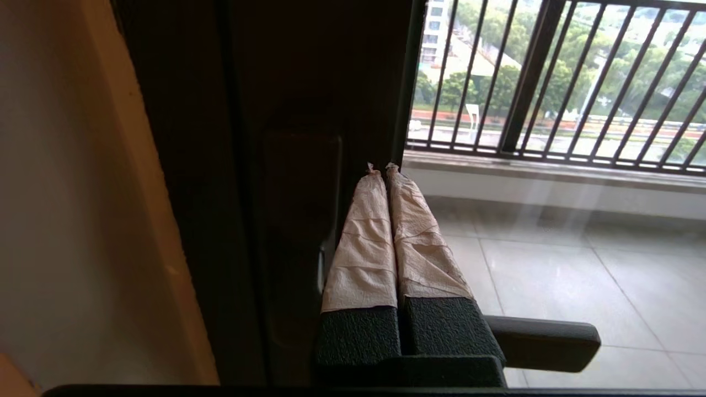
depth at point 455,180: 2.01 metres
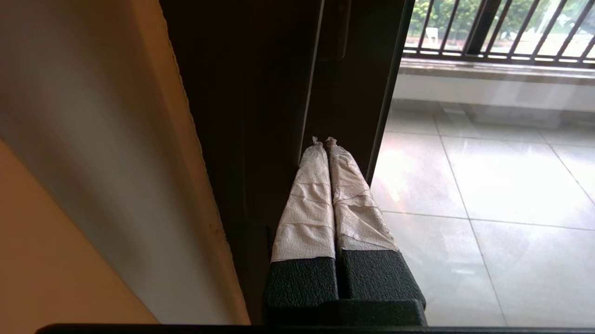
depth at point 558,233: 1.29 metres
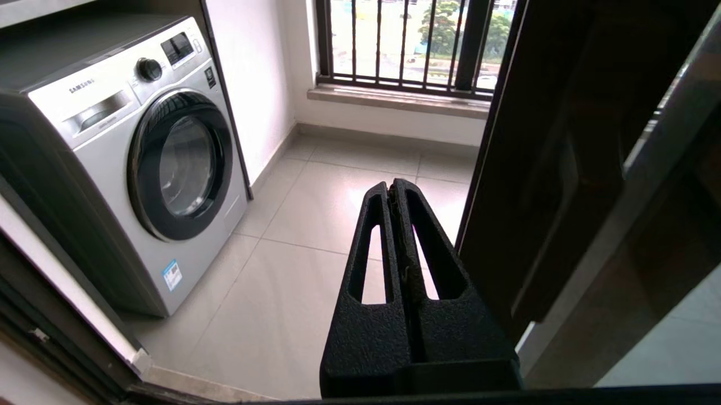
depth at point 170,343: 1.25 metres
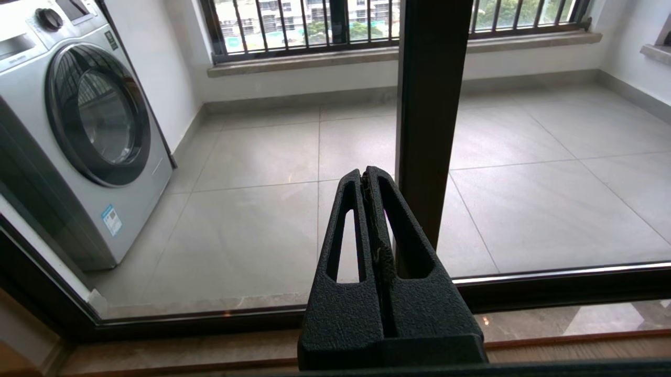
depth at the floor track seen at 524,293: 1.05 metres
